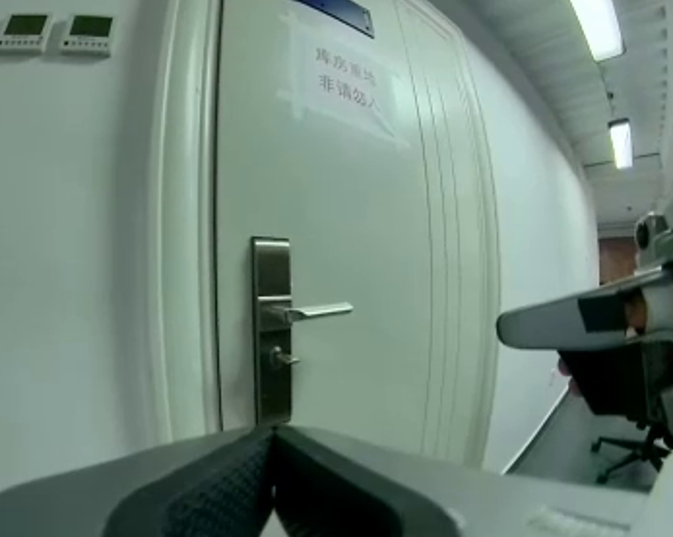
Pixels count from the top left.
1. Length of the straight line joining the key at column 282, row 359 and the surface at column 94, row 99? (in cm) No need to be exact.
It's about 51 centimetres.
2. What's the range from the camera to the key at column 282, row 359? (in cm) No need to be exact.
It's roughly 46 centimetres from the lens.
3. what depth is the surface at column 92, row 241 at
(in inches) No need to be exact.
About 12 inches from the camera.
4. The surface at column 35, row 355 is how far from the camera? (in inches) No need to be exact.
I'd estimate 10 inches.
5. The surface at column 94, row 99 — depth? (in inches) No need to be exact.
Looks like 12 inches.
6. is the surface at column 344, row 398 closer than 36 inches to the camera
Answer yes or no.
Yes.
